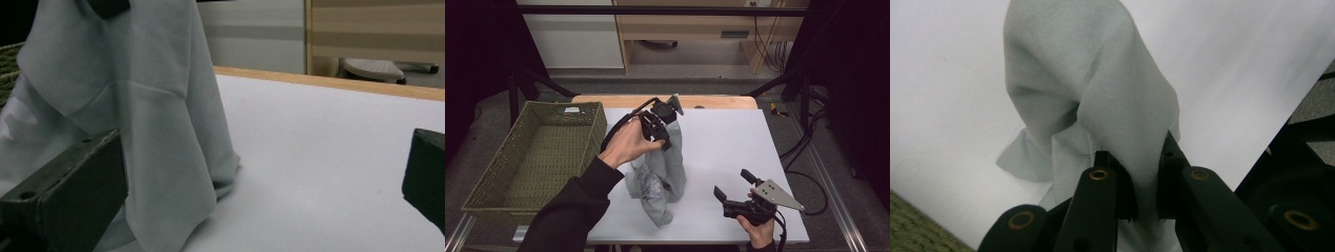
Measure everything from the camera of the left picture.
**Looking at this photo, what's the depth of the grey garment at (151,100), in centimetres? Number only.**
20.2

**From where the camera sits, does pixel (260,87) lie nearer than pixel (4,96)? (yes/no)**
No.

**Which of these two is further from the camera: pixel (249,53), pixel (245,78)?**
pixel (249,53)

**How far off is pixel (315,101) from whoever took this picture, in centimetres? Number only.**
43.7

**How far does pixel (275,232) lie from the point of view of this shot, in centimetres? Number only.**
24.1

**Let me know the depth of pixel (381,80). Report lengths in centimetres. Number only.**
174.2

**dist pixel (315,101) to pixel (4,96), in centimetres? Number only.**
41.7

